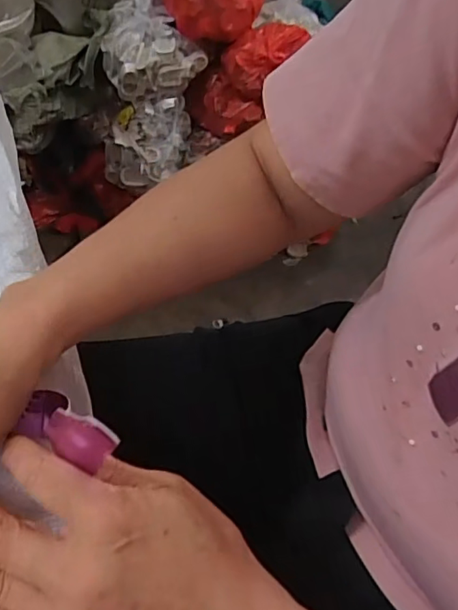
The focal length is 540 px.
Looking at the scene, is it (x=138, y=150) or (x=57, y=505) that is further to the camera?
(x=138, y=150)

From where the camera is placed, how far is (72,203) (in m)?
1.226

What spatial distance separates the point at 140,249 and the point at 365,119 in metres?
0.130

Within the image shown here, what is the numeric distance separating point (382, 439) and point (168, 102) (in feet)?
3.261

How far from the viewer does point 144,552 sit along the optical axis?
214 millimetres

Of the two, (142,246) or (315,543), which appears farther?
(315,543)

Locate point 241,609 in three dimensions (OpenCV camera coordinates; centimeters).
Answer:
(0.3, 11.5, 22.3)

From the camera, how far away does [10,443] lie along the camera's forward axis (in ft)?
0.781

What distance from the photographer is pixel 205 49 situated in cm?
111.1

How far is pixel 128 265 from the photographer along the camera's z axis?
0.280m

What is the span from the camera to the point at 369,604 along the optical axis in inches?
13.64

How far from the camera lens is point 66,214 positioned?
1.229 meters

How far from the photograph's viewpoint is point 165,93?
43.86 inches

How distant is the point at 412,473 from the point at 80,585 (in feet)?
0.563

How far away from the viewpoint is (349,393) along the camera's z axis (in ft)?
1.091

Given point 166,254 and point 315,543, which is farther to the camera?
point 315,543

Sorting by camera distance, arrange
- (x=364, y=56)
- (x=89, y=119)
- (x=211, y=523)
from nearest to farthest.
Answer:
(x=211, y=523) < (x=364, y=56) < (x=89, y=119)

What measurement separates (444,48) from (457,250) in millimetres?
85

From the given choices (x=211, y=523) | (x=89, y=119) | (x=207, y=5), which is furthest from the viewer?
(x=89, y=119)

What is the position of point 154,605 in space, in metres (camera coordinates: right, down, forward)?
(-0.029, 0.111, 0.213)

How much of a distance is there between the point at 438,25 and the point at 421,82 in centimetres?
2.3

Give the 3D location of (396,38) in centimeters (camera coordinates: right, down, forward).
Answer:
(7.4, -12.1, 24.8)

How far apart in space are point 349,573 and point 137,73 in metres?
0.991
